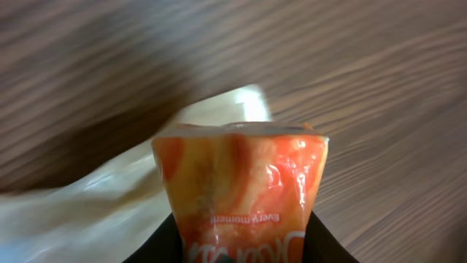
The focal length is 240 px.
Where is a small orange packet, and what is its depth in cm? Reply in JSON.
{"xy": [242, 168], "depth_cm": 6.3}
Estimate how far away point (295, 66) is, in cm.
17.6
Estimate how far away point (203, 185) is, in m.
0.07
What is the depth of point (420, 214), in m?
0.26
